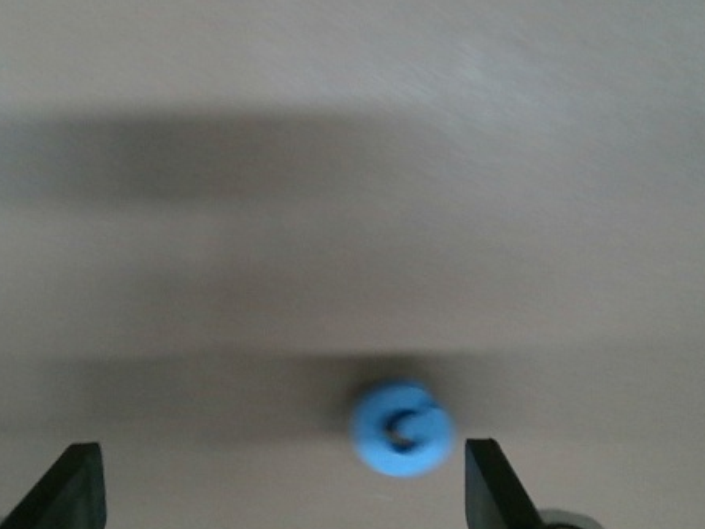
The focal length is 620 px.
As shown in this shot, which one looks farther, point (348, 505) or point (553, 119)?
point (348, 505)

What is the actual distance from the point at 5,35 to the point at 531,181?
0.18 meters

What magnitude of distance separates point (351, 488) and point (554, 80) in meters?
0.16

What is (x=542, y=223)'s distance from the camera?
206 mm

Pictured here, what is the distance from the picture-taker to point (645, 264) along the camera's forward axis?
210mm

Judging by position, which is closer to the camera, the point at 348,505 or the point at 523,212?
the point at 523,212

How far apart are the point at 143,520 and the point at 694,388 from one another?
0.20 metres

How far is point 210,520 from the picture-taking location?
227 mm

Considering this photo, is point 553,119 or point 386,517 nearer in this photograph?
point 553,119

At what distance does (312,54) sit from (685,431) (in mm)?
183

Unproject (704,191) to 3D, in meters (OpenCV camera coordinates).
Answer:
(0.116, -0.024, 0.205)

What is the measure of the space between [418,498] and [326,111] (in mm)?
140

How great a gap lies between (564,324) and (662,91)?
0.08 meters

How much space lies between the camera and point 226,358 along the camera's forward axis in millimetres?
214

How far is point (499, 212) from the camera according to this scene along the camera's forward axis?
20.5cm

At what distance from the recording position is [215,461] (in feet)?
0.73

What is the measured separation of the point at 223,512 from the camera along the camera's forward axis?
0.743 ft

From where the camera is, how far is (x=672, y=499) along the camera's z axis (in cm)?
22.9

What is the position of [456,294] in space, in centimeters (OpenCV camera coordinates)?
(3.5, 1.0, 21.1)

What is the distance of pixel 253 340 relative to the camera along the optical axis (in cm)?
21.3

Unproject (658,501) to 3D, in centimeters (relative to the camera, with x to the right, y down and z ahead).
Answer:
(10.9, 8.4, 22.9)
